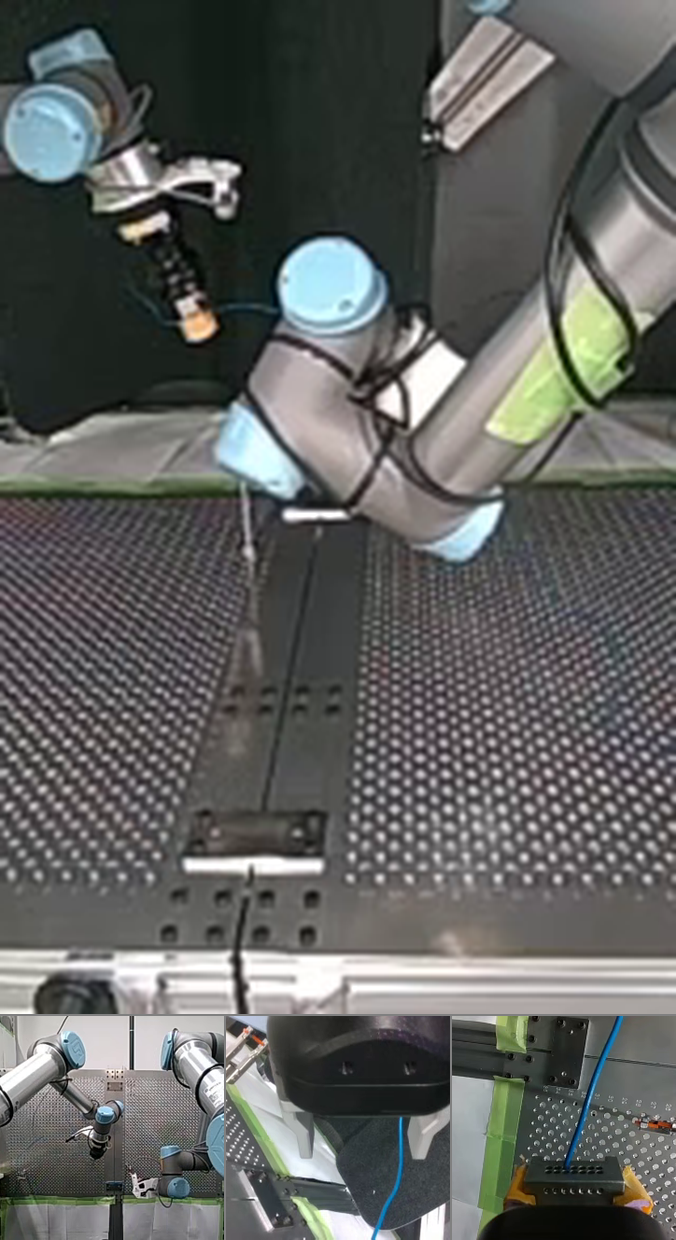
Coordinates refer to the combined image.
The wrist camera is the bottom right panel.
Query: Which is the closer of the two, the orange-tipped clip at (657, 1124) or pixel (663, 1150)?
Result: The orange-tipped clip at (657, 1124).
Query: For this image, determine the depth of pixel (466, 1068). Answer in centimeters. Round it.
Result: 47 cm.
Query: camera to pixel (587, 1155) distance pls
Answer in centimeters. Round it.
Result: 42 cm.
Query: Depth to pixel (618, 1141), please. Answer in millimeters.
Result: 405 mm.
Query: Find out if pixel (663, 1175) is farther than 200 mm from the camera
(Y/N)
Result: Y.
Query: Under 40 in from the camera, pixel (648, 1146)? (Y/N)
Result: Y.
